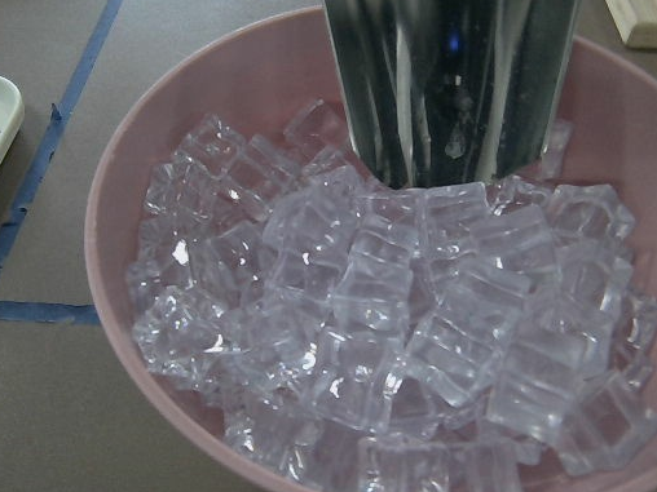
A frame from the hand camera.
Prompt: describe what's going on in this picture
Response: a shiny metal tool, probably a scoop, reaches into a pink bowl full of clear ice-like cubes on a grayish-brown table marked with blue tape.

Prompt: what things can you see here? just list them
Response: pink bowl, clear ice-like cubes, shiny metal tool, blue tape, edge of a white object, bit of light wood

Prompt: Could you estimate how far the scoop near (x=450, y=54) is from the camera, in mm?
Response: ~127 mm.

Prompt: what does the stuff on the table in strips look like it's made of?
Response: it looks like blue adhesive tape, maybe painter's tape.

